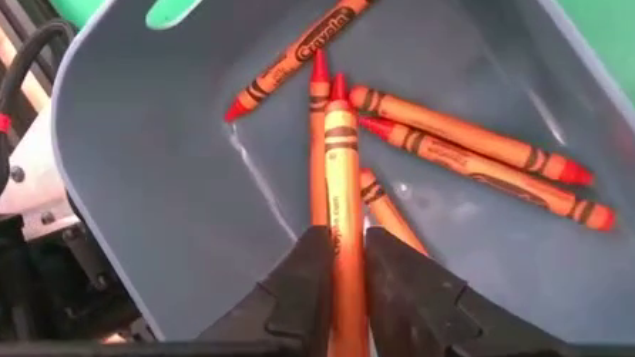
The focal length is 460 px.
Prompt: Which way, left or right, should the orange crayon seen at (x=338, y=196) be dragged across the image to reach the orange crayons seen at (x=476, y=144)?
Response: right

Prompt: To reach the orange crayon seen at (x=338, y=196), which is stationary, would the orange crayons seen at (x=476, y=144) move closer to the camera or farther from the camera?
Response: closer

